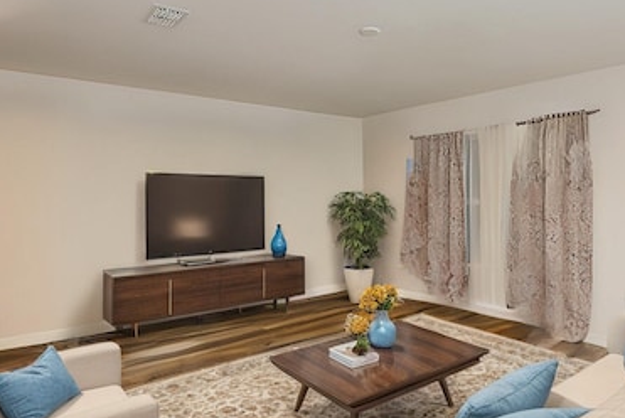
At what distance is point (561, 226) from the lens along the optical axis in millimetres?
4227

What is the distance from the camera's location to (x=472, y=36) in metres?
3.14

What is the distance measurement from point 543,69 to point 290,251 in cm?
355

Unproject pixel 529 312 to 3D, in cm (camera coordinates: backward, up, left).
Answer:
(-450, -104, -221)

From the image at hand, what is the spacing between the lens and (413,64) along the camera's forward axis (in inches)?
152

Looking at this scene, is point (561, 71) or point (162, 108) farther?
point (162, 108)

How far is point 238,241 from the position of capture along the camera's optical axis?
5.27 m

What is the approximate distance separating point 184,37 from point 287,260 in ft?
9.21

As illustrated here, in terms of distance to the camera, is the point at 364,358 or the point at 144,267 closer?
the point at 364,358

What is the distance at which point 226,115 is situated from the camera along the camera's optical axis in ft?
17.4

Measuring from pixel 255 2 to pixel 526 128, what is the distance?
126 inches

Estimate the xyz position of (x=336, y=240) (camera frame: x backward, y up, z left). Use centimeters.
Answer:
(-626, -42, -34)

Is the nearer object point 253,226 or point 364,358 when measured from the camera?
point 364,358

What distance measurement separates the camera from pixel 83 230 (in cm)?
454

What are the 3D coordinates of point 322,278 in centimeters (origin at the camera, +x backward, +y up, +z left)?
(-615, -93, -15)

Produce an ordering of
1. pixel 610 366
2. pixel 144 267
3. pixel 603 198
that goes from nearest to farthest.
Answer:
pixel 610 366 < pixel 603 198 < pixel 144 267

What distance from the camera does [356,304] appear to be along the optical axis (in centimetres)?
566

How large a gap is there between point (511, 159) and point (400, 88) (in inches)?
55.0

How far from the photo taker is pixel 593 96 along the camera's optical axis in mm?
3993

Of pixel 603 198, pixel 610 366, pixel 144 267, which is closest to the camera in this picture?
pixel 610 366

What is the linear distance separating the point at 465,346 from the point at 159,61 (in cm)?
324

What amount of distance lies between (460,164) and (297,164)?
6.73 feet

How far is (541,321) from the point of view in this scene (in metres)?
4.40
